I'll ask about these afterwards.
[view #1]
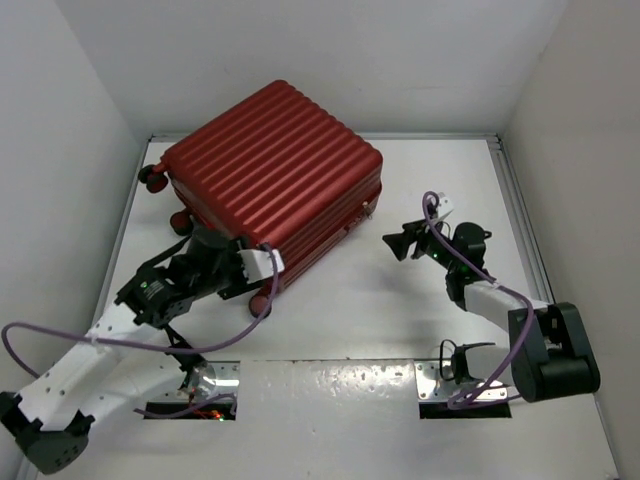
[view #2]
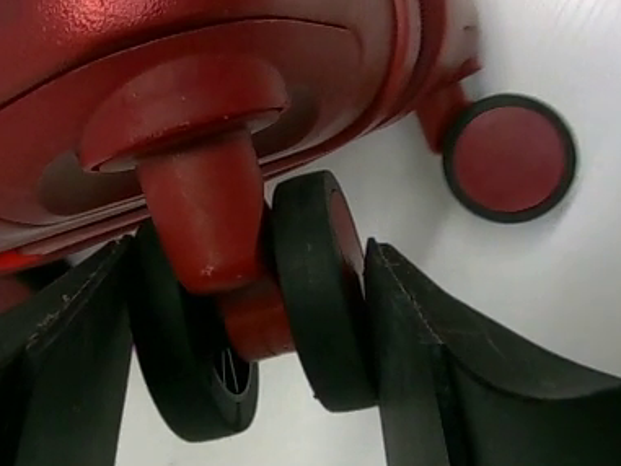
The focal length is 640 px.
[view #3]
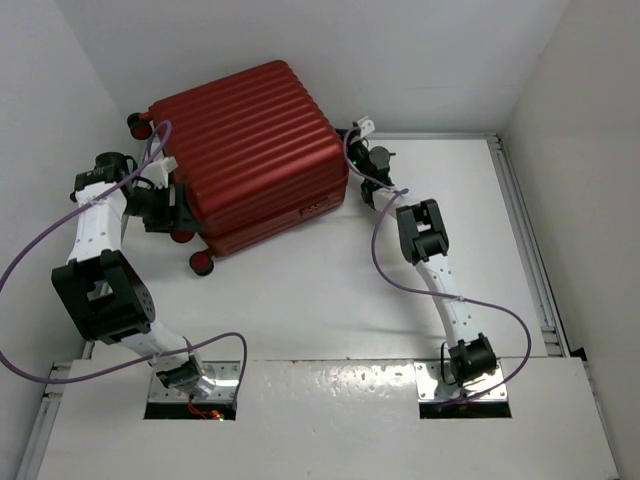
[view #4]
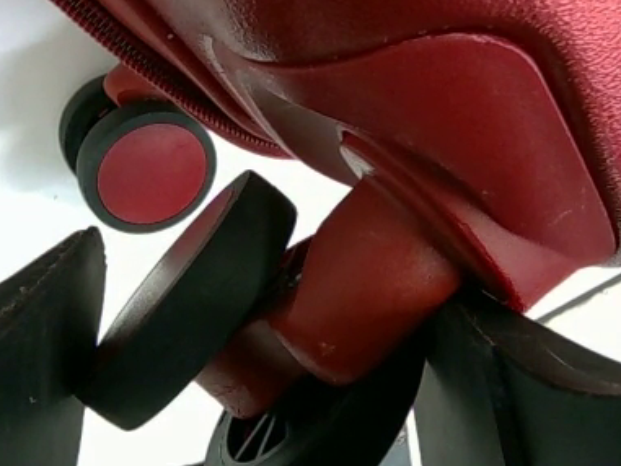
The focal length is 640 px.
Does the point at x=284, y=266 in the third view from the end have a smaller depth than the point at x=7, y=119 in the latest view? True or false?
True

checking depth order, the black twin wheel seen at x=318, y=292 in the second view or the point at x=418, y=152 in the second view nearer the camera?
black twin wheel seen at x=318, y=292 in the second view

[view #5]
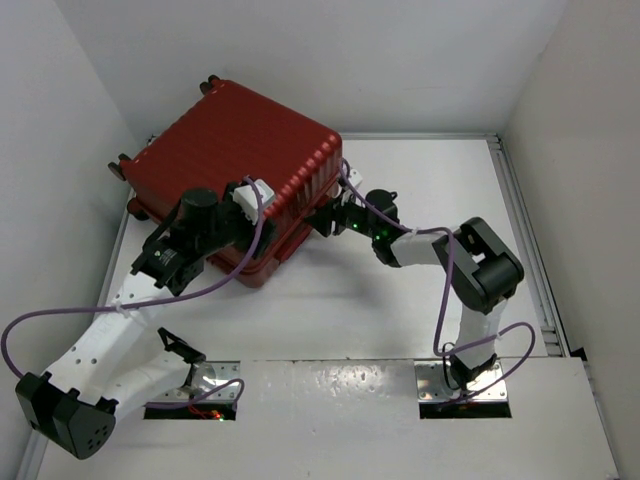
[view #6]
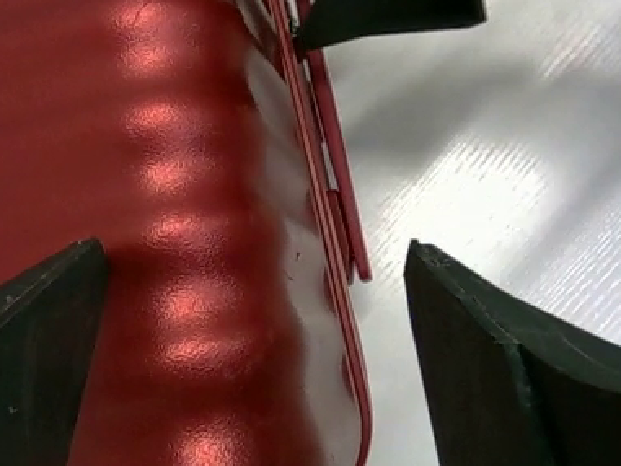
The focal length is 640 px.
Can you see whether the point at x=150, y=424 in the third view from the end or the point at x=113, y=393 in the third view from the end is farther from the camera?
point at x=150, y=424 in the third view from the end

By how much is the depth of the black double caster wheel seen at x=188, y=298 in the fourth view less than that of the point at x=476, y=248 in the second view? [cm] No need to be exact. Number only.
21

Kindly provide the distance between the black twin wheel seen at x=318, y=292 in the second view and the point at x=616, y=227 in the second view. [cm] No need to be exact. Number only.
22

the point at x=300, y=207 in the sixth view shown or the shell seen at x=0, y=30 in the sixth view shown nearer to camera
shell seen at x=0, y=30 in the sixth view shown

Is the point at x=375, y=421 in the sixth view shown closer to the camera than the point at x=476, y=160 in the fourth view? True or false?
False

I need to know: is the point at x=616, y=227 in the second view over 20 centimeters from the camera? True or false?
True

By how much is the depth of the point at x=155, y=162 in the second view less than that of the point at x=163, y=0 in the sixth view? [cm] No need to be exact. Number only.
5

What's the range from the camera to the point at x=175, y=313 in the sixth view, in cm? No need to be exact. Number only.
15

